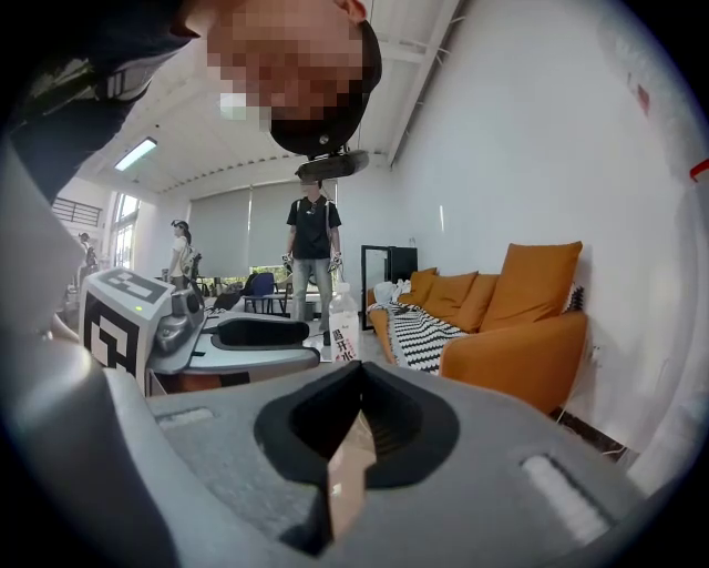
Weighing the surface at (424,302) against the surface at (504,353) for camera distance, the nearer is the surface at (504,353).
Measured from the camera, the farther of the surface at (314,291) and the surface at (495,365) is the surface at (314,291).
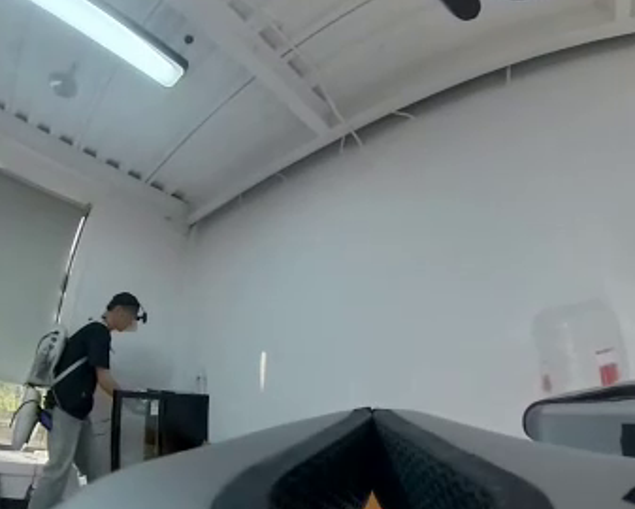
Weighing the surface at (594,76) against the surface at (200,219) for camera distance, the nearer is the surface at (594,76).
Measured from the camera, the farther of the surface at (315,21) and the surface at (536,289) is the surface at (315,21).
